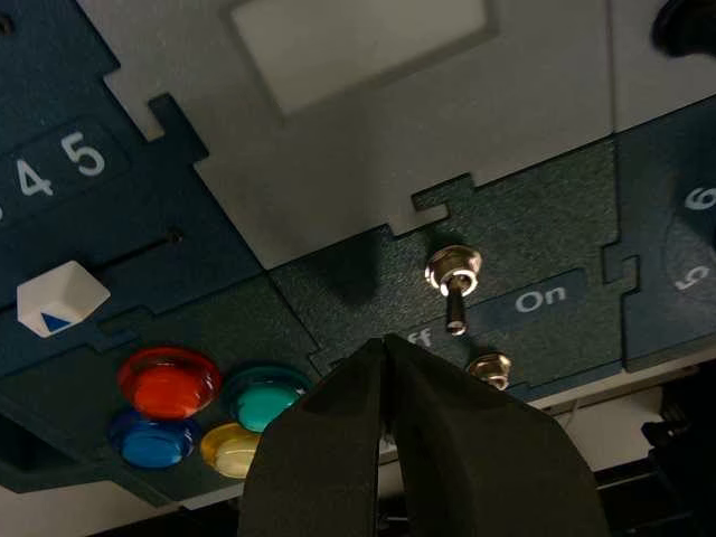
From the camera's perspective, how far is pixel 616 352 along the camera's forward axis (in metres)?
0.181

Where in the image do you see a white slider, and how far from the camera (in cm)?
(62, 298), 11.8 cm

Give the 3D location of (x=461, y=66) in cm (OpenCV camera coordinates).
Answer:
(2.3, -4.5, 10.8)

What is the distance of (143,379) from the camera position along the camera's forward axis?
15.2cm

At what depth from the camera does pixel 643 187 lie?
0.441 ft

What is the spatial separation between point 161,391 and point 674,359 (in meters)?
0.189

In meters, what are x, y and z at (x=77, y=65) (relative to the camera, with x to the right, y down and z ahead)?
(-0.058, -0.042, 0.099)

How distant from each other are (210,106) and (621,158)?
4.10 inches

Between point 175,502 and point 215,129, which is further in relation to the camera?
point 175,502

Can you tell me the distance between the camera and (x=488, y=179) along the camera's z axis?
12.7cm

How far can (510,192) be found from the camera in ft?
0.429

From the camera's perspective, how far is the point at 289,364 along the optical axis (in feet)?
0.537

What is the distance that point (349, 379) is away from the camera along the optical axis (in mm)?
105

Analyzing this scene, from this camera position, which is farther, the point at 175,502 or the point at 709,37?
the point at 175,502

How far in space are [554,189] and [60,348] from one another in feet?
0.500

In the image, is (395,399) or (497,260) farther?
(497,260)

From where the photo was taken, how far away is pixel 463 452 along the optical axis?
0.075 meters

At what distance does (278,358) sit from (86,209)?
74mm
